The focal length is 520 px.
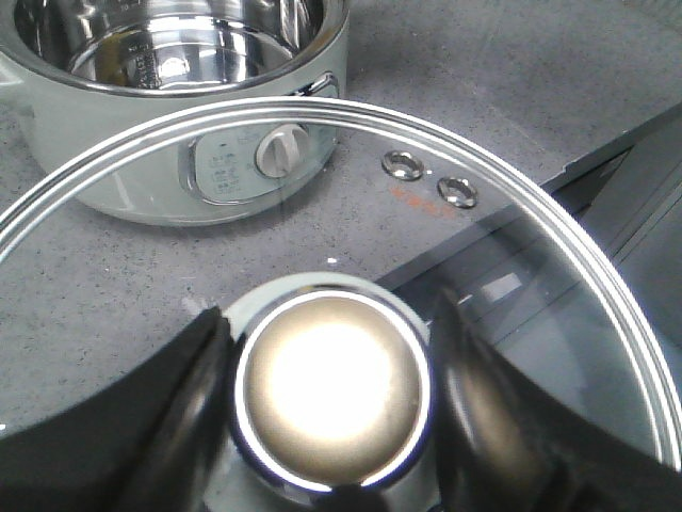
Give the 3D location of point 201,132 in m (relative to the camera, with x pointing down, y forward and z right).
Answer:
(-0.038, 0.199, -0.053)

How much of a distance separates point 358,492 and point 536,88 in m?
0.538

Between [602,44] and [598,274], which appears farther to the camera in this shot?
[602,44]

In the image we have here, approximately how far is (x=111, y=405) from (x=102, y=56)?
432mm

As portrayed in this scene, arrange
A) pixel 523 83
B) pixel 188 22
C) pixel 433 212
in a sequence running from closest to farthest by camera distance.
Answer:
pixel 433 212
pixel 188 22
pixel 523 83

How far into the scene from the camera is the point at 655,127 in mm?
571

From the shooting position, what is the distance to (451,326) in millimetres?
109

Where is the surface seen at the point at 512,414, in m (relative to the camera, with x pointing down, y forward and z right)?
(0.028, 0.082, 0.027)

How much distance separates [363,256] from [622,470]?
337 millimetres

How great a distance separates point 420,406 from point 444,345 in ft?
0.044

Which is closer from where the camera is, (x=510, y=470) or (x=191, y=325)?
(x=510, y=470)

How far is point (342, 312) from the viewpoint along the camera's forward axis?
11.2 cm

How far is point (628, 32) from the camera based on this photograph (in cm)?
63.7

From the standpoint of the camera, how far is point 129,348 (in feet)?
1.109

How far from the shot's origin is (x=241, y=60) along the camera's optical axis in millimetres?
468

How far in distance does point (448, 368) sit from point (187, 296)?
29.2 centimetres

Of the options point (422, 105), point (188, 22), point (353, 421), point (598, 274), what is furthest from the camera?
point (422, 105)

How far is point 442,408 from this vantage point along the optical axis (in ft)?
0.335

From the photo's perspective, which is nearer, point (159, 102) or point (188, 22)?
point (159, 102)

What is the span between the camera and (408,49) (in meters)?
0.573

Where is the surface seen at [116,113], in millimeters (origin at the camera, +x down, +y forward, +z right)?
(-66, 295, -126)

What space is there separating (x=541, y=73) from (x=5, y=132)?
0.522 meters

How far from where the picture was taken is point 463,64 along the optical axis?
56.6cm
